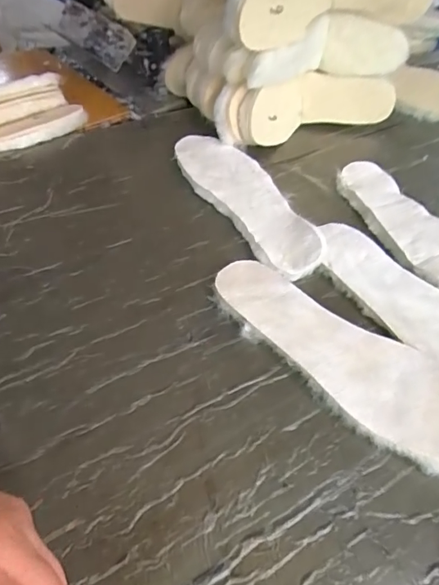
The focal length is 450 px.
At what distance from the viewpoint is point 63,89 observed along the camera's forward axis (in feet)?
2.164

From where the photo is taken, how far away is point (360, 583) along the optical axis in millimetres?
298

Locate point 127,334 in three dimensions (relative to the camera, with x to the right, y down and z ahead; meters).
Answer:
(-0.085, 0.039, 0.416)

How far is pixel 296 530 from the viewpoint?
31.7 cm

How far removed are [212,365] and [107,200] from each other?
26.2cm

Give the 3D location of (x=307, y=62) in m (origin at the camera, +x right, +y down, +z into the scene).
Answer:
(0.120, -0.312, 0.588)

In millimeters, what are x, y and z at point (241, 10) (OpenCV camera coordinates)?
(23, -292, 446)

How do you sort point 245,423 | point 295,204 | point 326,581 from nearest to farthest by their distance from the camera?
point 326,581 < point 245,423 < point 295,204

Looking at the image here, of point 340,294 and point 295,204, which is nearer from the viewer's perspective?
point 340,294

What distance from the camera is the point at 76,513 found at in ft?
1.036

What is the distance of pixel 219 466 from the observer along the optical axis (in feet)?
1.124

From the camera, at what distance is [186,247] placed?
495mm

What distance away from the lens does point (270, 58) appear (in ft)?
1.711

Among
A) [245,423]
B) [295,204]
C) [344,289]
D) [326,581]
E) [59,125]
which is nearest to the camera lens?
[326,581]

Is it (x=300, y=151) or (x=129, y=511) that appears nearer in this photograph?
(x=129, y=511)

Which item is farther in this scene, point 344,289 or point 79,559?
point 344,289

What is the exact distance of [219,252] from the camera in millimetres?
493

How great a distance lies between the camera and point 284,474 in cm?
34.1

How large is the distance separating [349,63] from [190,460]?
0.570 m

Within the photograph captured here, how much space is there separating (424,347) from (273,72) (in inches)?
14.81

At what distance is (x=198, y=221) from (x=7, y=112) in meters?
0.320

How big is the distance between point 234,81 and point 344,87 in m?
0.182

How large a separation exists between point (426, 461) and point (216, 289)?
227mm
